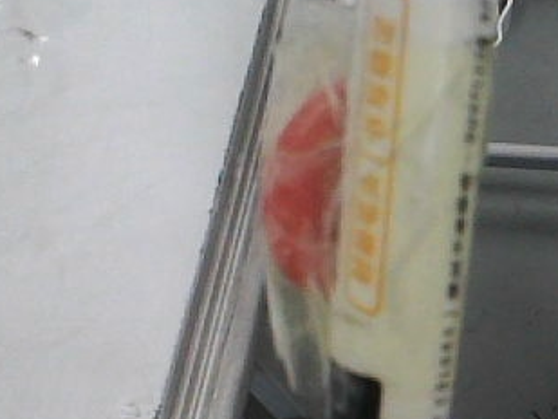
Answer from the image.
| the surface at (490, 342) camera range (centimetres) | 114.7 |
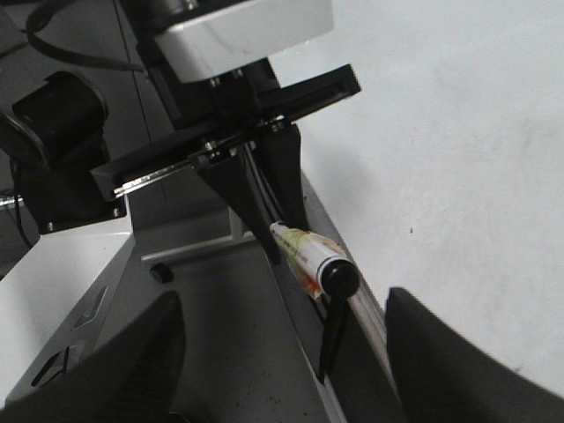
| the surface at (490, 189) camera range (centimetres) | 28.0 |
